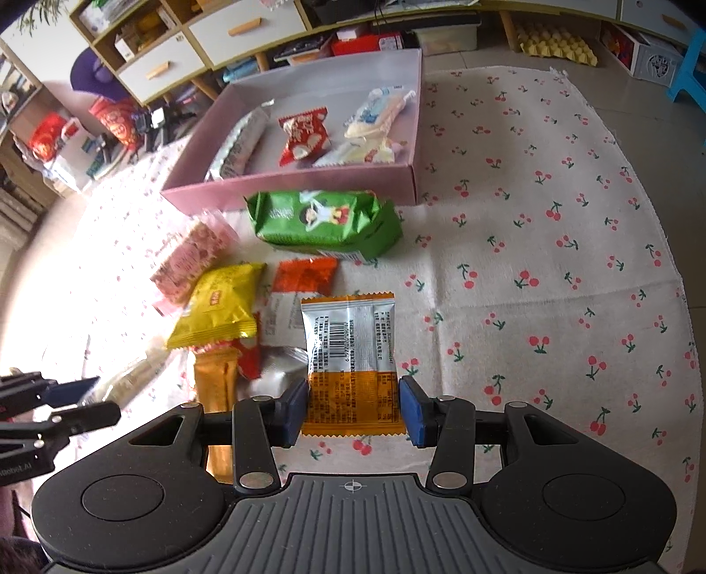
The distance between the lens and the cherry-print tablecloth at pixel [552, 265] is 19.3 cm.
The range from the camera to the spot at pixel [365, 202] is 19.4 cm.
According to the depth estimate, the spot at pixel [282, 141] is 31.6 cm from the camera.
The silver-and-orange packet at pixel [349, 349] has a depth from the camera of 13.7 cm.
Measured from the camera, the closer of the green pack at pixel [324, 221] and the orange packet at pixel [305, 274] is the green pack.
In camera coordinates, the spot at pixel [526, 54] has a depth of 72.0 cm.
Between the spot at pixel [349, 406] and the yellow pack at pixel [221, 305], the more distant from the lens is the yellow pack at pixel [221, 305].
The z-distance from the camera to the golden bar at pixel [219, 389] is 19.9 cm.
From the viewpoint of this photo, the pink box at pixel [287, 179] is 23.4 cm away.
